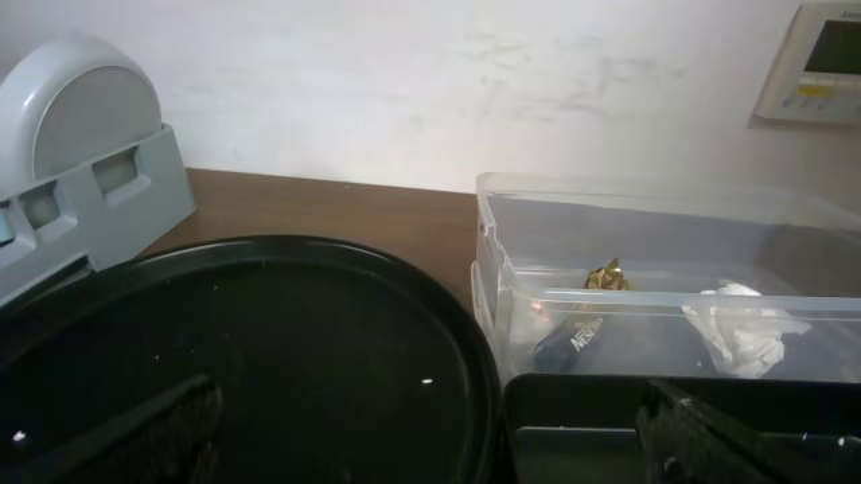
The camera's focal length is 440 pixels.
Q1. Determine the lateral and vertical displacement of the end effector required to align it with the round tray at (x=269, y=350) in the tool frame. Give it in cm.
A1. Left by 12.0 cm; down by 14.2 cm

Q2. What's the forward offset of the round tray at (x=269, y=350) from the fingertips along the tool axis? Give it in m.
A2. 0.194 m

